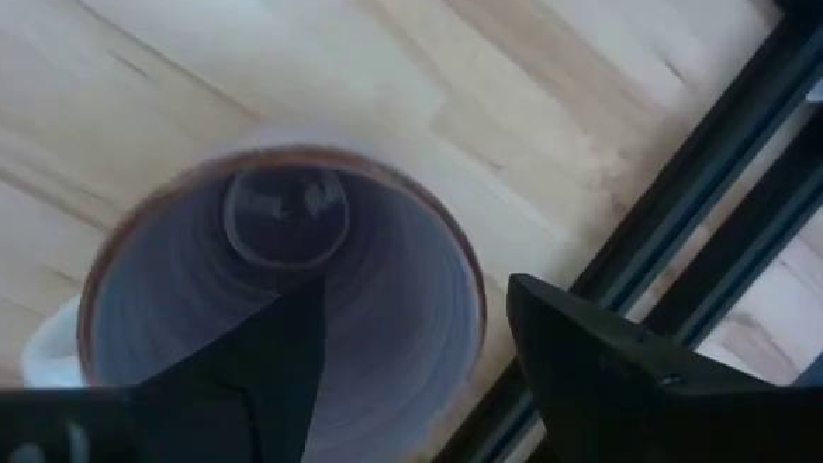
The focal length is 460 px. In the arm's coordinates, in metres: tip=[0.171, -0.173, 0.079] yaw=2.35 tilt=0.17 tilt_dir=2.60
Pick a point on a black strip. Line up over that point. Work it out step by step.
Black strip: at (781, 73)
Spot straight below the gripper: (362, 188)
Gap right in the picture: about 0.191 m
Gap up in the picture: about 0.047 m
Picture right, in the arm's axes = (cos(yaw), sin(yaw)) = (cos(2.35), sin(2.35)) = (-0.703, 0.711)
Picture up, in the arm's axes = (-sin(yaw), cos(yaw)) = (-0.711, -0.703)
Move = gap right * picture right + gap up * picture up = 0.191 * (-0.703, 0.711) + 0.047 * (-0.711, -0.703) = (-0.168, 0.103) m
Goal = tip + move = (0.171, -0.173) + (-0.168, 0.103) = (0.003, -0.070) m
Distance to move = sqrt((-0.168)^2 + 0.103^2) = 0.197 m
Lined up before moving (within 0.02 m)? 0.197 >= 0.02, so no
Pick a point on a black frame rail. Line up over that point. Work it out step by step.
Black frame rail: at (764, 94)
Spot straight below the gripper: (362, 188)
Gap right in the picture: about 0.184 m
Gap up in the picture: about 0.039 m
Picture right, in the arm's axes = (cos(yaw), sin(yaw)) = (cos(2.35), sin(2.35)) = (-0.703, 0.711)
Picture up, in the arm's axes = (-sin(yaw), cos(yaw)) = (-0.711, -0.703)
Move = gap right * picture right + gap up * picture up = 0.184 * (-0.703, 0.711) + 0.039 * (-0.711, -0.703) = (-0.157, 0.103) m
Goal = tip + move = (0.171, -0.173) + (-0.157, 0.103) = (0.014, -0.070) m
Distance to move = sqrt((-0.157)^2 + 0.103^2) = 0.188 m
Lined up before moving (within 0.02 m)? 0.188 >= 0.02, so no
